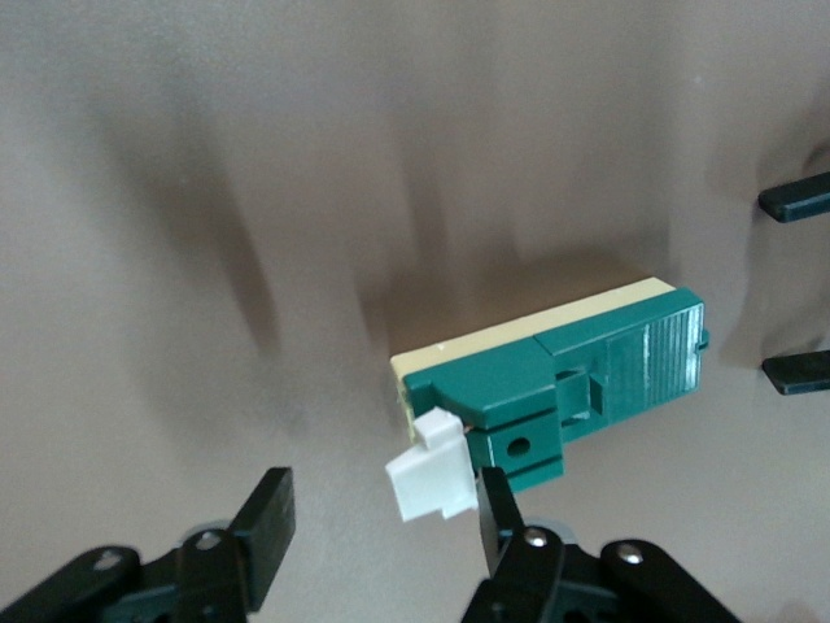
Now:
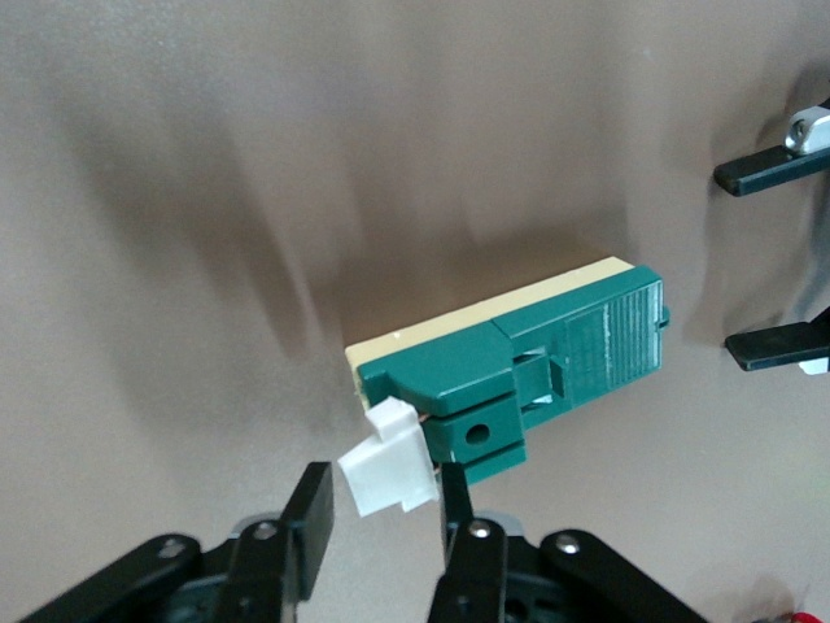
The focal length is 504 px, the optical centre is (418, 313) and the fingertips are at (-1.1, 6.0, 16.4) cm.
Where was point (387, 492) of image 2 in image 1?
[430, 498]
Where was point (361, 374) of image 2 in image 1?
[407, 384]
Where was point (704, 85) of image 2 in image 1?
[753, 110]
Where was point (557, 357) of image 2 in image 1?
[596, 375]
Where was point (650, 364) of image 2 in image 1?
[687, 384]
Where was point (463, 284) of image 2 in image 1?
[507, 299]
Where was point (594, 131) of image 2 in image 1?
[641, 153]
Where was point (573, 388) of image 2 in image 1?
[611, 406]
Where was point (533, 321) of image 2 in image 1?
[575, 339]
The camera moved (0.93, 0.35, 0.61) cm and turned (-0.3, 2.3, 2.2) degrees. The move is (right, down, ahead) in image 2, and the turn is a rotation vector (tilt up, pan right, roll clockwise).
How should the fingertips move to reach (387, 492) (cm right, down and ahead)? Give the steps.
Same point in image 1: (430, 498)
Lens distortion: small
Corrected for the turn = (430, 498) rotated by (0.3, -2.3, -2.2) degrees = (417, 495)
Disparity in x = 417 - 387 = 30 px
Pixels from centre = 417 - 418 = -1 px
Depth = (focal length * move right - pixels from centre * move ahead) / disparity = (504 * 0.93 - (-1) * 0.61) / 30 = (468.72 - (-0.61)) / 30 = 469.33 / 30 = 15.6 cm
Right of the camera = (x - centre x) * depth / focal length = (387 - 418) * 15.6 / 504 = -1.0 cm
Down from the camera = (y - centre y) * depth / focal length = (492 - 313) * 15.6 / 504 = 5.5 cm
From the fingertips = (right, down, depth) - fingertips = (-1.0, 5.5, 15.6) - (-1.1, 6.0, 16.4) = (0.1, -0.5, -0.8) cm
Between the fingers? yes
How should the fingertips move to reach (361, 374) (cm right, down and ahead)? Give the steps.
Same point in image 1: (407, 384)
Lens distortion: small
Corrected for the turn = (407, 384) rotated by (0.3, -2.3, -2.2) degrees = (389, 382)
Disparity in x = 389 - 361 = 28 px
Pixels from centre = 389 - 418 = -29 px
Depth = (focal length * move right - pixels from centre * move ahead) / disparity = (504 * 0.93 - (-29) * 0.61) / 28 = (468.72 - (-17.69)) / 28 = 486.41 / 28 = 17.4 cm
Right of the camera = (x - centre x) * depth / focal length = (361 - 418) * 17.4 / 504 = -2.0 cm
Down from the camera = (y - centre y) * depth / focal length = (374 - 313) * 17.4 / 504 = 2.1 cm
From the fingertips = (right, down, depth) - fingertips = (-2.0, 2.1, 17.4) - (-1.1, 6.0, 16.4) = (-0.9, -3.9, 1.0) cm
Between the fingers? no
